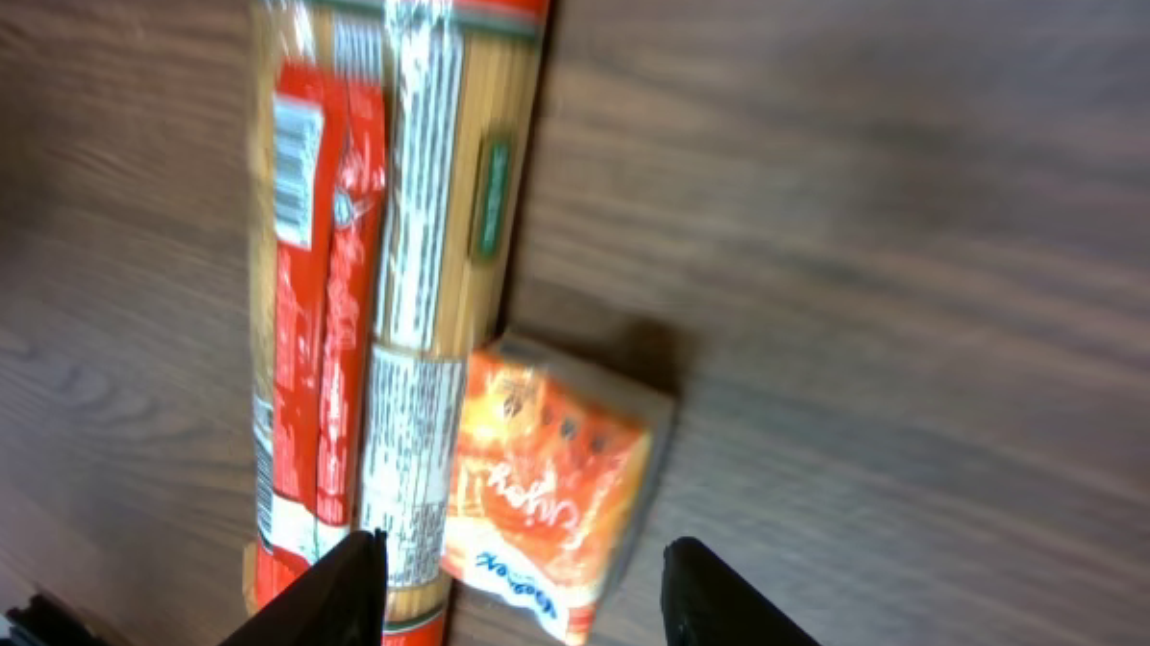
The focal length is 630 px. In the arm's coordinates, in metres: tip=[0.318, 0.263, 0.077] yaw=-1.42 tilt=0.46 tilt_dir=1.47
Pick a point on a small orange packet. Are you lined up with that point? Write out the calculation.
Small orange packet: at (562, 427)
Going straight down, the gripper lands at: (645, 410)
Error right in the picture ≈ -0.019 m
Error up in the picture ≈ -0.006 m
Picture right, in the arm's axes = (cos(yaw), sin(yaw)) = (cos(-1.42), sin(-1.42)) = (0.150, -0.989)
Picture up, in the arm's axes = (-sin(yaw), cos(yaw)) = (0.989, 0.150)
Move = error right · picture right + error up · picture up = -0.019 · (0.150, -0.989) + (-0.006) · (0.989, 0.150) = (-0.009, 0.018) m
Goal = tip + move = (0.318, 0.263) + (-0.009, 0.018) = (0.309, 0.281) m
Length of the move = √((-0.009)² + 0.018²) = 0.02012 m
Lined up (within 0.02 m)? 0.02012 ≥ 0.02, so no
